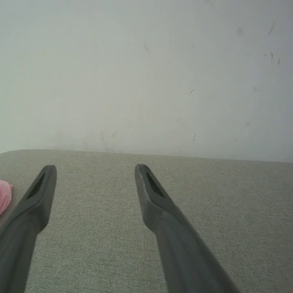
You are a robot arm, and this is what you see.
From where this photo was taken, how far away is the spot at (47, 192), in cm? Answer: 8.2 cm
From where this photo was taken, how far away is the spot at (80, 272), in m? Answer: 0.217 m
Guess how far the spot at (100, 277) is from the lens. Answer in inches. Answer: 8.5 in
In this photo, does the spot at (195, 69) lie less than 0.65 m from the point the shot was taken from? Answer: yes
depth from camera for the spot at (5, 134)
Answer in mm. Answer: 603 mm
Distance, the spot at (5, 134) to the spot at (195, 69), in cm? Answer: 61.3 cm
